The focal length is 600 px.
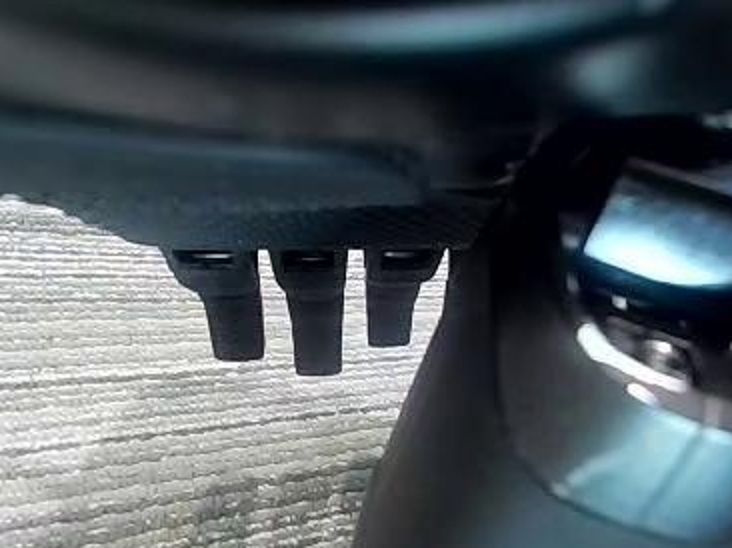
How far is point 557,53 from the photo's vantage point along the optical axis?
4.9 centimetres

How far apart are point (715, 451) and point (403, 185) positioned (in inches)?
1.49

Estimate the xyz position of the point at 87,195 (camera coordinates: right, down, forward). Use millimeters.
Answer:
(-31, -8, 69)

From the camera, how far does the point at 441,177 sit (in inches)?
2.45

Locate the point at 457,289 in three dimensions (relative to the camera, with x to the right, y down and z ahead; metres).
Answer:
(0.011, 0.002, 0.072)

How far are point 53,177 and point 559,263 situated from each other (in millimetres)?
51

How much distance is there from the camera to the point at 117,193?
68mm

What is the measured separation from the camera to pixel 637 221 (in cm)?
5.5

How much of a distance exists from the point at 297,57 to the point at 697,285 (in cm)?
4.1

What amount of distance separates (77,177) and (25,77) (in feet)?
0.042

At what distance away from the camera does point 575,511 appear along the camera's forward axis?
0.180 feet

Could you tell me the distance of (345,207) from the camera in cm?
7.3

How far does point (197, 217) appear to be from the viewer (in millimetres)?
79

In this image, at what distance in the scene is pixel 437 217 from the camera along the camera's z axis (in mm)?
78

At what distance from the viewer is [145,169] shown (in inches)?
2.41

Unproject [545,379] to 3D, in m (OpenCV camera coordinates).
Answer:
(0.017, 0.010, 0.055)
